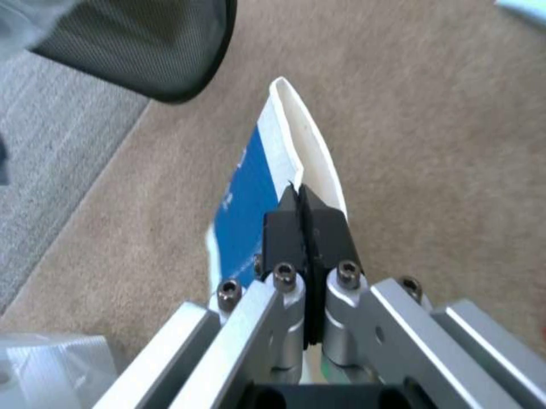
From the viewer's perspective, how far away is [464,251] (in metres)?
0.295

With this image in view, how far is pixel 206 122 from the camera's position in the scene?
47.3cm

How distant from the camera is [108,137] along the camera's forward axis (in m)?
0.560

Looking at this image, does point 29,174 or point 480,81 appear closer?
point 480,81

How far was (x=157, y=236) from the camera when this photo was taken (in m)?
0.457

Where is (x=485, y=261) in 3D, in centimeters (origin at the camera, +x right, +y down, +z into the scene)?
(22.1, 4.4, 28.6)

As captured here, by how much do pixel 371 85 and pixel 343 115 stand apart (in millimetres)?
48

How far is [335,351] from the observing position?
0.097m

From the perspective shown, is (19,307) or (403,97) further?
(19,307)

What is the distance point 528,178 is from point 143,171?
21.59 inches

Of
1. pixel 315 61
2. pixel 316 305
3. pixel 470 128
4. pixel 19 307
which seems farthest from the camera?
pixel 19 307

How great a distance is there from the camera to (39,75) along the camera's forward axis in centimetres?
69.3

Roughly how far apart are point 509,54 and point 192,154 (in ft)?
1.463

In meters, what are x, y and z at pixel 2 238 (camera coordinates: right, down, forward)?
(-0.576, 0.053, 0.581)

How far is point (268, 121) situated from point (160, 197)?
1.175 ft

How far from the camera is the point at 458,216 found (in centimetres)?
30.5

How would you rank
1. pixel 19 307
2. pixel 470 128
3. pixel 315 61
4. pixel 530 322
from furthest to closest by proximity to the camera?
pixel 19 307 > pixel 315 61 > pixel 470 128 > pixel 530 322

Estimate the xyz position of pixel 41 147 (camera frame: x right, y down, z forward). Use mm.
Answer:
(-529, -98, 621)

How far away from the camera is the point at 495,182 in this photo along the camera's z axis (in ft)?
0.983

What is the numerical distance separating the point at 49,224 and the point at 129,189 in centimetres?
20.9

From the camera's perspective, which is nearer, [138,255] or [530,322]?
[530,322]

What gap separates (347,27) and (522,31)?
0.689 ft

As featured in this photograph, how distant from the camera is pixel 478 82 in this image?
1.083 feet
